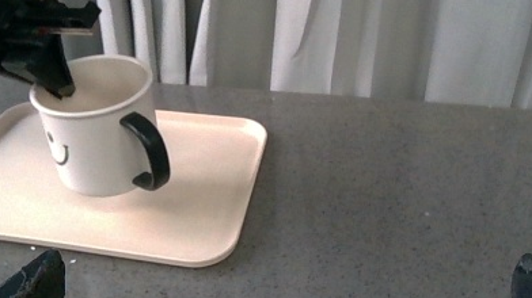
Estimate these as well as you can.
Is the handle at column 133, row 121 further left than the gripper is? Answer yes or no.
Yes
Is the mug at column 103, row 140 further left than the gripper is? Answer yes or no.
Yes
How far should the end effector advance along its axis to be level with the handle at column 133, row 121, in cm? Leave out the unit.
28
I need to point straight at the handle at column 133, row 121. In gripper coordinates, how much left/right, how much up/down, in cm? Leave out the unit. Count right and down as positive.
(-9, 12)
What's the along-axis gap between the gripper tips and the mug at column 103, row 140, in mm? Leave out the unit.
277
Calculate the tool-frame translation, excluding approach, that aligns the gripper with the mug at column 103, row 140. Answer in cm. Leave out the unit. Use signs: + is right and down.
(-11, 13)
